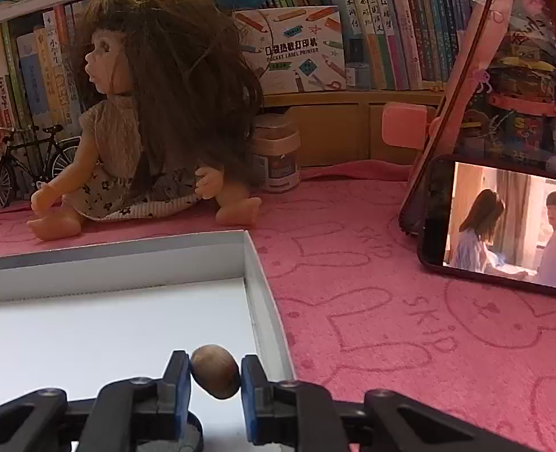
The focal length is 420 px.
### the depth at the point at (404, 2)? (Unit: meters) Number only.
0.443

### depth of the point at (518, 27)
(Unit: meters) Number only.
0.237

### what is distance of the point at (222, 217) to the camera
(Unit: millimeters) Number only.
360

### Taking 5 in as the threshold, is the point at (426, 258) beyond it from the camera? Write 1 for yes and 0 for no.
1

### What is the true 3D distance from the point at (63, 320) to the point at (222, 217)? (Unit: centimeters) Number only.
16.5

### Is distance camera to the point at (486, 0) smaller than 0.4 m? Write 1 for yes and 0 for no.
1

